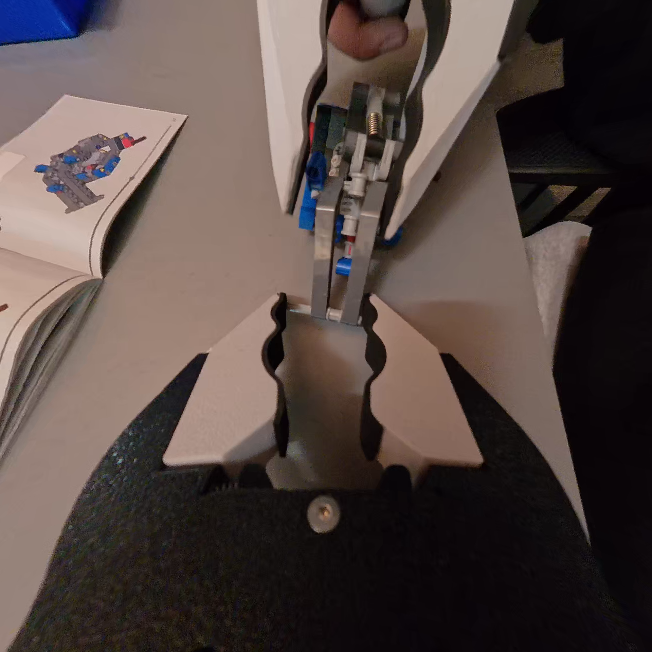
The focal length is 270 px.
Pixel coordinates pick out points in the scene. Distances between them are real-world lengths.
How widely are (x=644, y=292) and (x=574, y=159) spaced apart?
0.392 feet

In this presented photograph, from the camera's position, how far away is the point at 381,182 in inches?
4.54

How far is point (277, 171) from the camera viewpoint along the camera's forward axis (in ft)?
0.347

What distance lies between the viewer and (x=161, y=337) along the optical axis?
0.157 metres

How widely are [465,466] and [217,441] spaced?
0.190 ft

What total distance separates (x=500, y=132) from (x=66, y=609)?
12.81 inches

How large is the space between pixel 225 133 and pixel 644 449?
300 millimetres

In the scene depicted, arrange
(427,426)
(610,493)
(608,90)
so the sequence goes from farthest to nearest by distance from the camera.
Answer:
(608,90) → (610,493) → (427,426)

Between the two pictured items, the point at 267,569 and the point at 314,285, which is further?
the point at 314,285

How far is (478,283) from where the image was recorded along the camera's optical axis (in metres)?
0.153

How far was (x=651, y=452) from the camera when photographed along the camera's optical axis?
4.98 inches

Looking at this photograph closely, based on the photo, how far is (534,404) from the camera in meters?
0.135

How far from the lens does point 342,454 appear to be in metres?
0.135

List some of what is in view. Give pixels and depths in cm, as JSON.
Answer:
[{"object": "open instruction booklet", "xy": [106, 141], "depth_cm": 19.2}, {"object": "brick assembly", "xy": [352, 211], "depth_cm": 12.1}]

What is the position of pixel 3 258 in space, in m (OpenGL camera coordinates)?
(-0.196, 0.041, -0.166)

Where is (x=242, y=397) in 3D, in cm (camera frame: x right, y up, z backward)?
(-2.4, -2.0, -7.8)

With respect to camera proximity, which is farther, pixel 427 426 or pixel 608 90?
pixel 608 90

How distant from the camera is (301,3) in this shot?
0.275 ft
